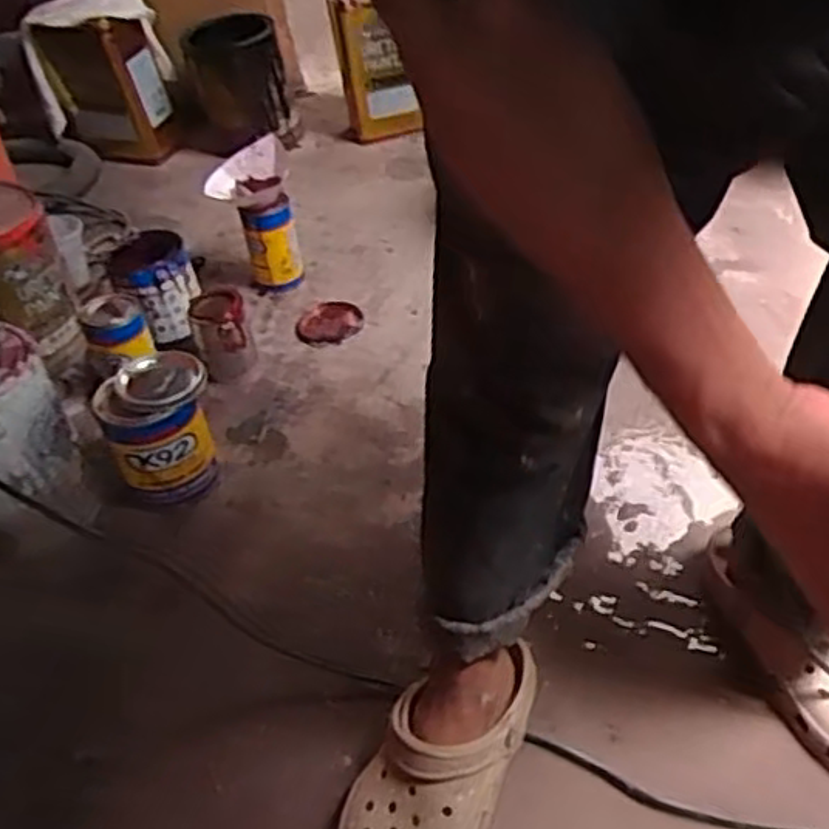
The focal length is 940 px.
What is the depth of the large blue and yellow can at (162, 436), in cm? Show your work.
Edge pixels: (157, 353), (156, 504)
Physical size ≈ 17.2 cm
Size in the image = √((157 - 156)² + (504 - 353)²) = 151 px
Distance = focal length × physical size / size in the image = 940 × 17.2 / 151 = 107.1 cm
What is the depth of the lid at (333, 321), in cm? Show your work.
Edge pixels: (294, 327), (364, 319)
Physical size ≈ 10.0 cm
Size in the image = √((364 - 294)² + (327 - 319)²) = 70 px
Distance = focal length × physical size / size in the image = 940 × 10.0 / 70 = 134.3 cm
